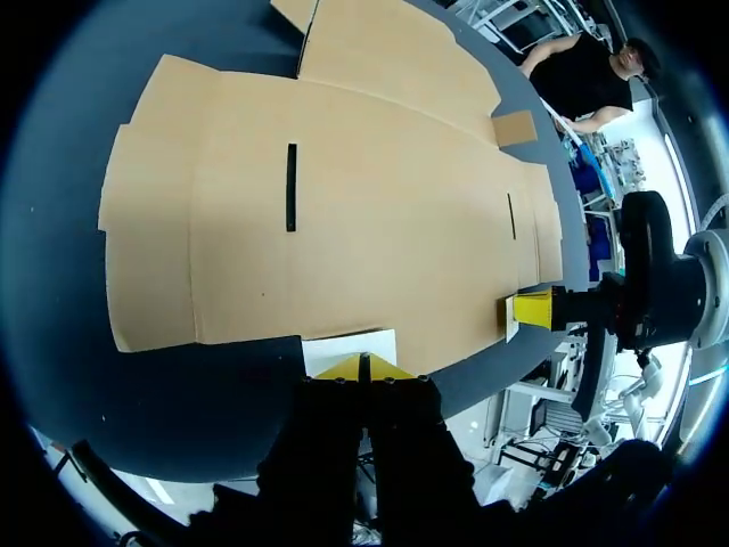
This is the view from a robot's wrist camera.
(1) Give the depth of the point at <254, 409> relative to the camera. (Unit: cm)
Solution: 8.6 cm
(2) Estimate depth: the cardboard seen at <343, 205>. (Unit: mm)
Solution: 113 mm
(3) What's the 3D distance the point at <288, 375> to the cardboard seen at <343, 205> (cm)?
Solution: 8.3 cm
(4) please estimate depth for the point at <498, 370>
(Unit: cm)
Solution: 16.6 cm
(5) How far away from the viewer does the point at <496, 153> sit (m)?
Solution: 0.191 m
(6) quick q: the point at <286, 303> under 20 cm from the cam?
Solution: Yes
